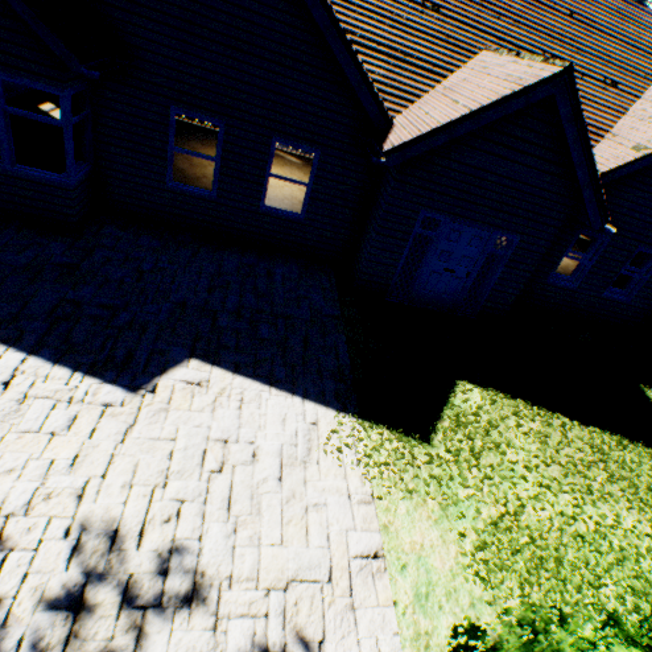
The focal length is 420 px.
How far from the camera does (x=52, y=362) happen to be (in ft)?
19.8

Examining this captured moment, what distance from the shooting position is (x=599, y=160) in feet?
32.4

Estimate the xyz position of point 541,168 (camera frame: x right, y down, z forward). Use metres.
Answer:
(4.48, -3.25, 8.67)

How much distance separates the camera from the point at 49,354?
6.14 meters

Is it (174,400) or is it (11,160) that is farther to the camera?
(11,160)

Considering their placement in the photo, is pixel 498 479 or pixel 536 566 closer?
pixel 536 566

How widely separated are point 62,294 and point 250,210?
4340 mm

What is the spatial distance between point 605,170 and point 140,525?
1123cm

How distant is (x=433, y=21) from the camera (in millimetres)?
9936

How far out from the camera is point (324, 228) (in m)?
10.4

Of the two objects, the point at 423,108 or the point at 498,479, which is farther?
the point at 423,108

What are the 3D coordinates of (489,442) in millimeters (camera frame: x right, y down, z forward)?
(2792, 2005, 6974)

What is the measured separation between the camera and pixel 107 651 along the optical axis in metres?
3.61

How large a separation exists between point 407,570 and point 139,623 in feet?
9.36

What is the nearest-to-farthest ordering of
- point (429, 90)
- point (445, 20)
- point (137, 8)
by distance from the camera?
point (137, 8)
point (429, 90)
point (445, 20)

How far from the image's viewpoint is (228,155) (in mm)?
9266

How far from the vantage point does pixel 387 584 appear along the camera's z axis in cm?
465

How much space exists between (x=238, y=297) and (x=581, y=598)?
730 centimetres

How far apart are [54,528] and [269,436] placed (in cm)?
257

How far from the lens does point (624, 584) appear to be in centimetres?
542

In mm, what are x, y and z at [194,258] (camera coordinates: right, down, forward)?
(-2794, -1433, 9330)

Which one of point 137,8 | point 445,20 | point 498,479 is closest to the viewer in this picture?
point 498,479

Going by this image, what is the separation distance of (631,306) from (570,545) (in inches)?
381
